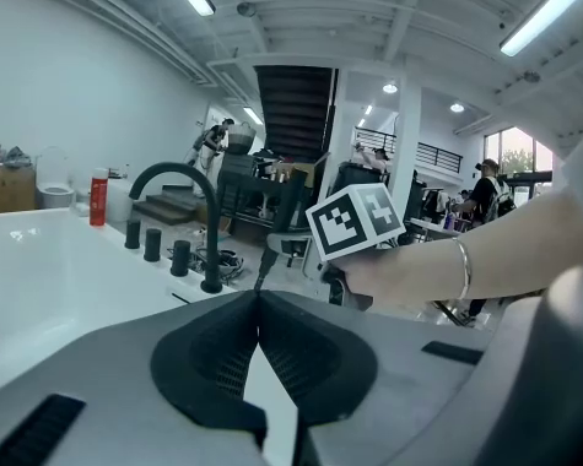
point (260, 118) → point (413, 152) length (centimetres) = 571.3
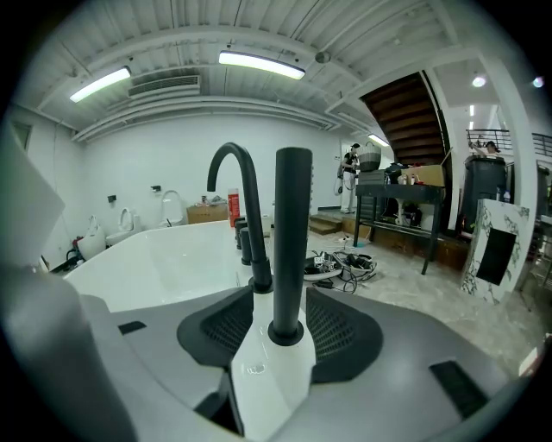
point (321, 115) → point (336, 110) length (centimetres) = 55.4
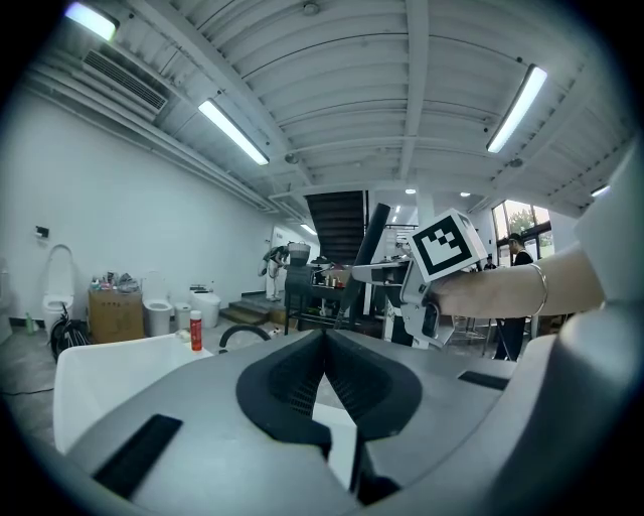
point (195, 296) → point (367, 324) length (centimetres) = 397.3
